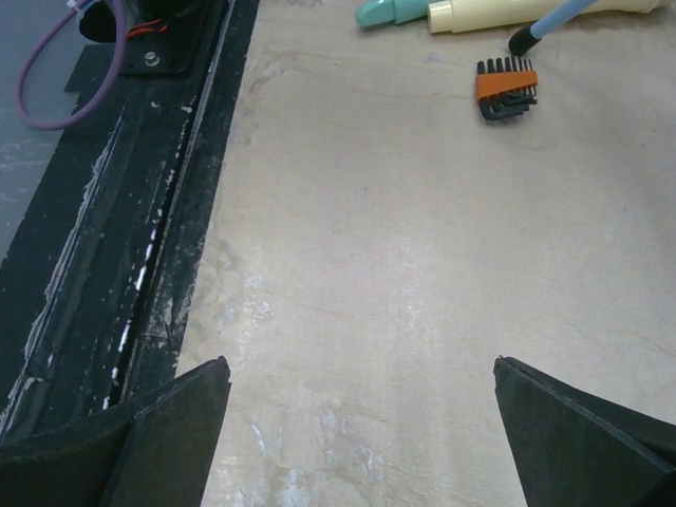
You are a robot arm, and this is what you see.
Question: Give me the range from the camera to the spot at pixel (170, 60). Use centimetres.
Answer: 44.6 centimeters

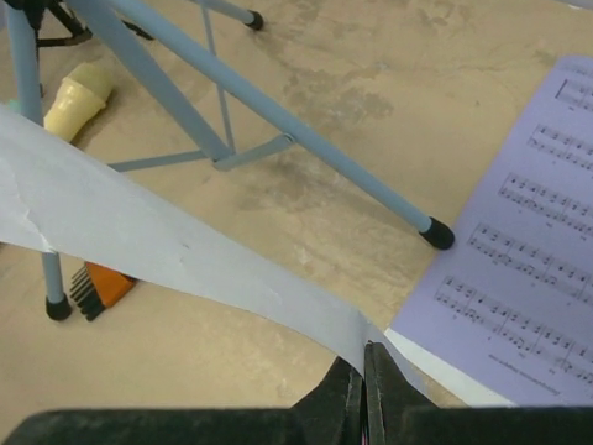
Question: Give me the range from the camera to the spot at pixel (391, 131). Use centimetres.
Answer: 49.6 centimeters

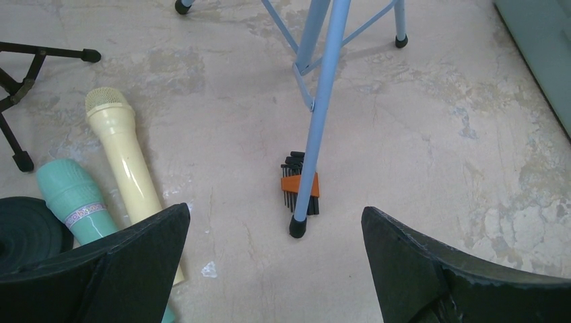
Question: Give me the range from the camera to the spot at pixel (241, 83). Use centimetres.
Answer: 41.0 centimeters

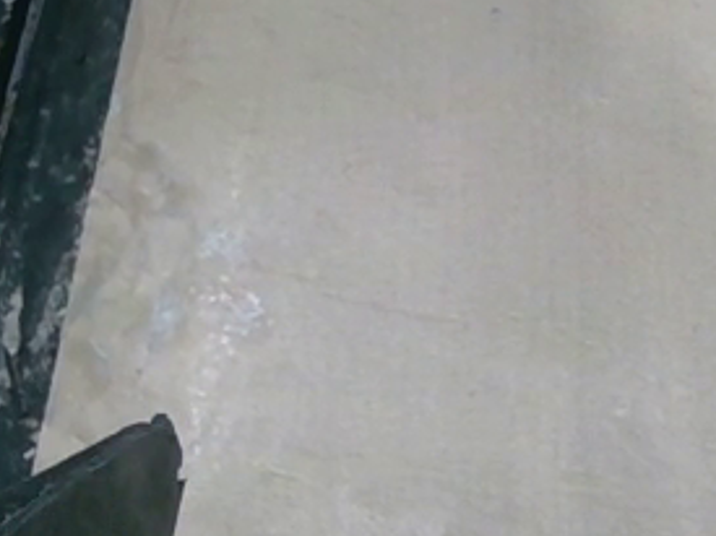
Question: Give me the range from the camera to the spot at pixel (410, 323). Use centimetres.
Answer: 31.7 centimeters

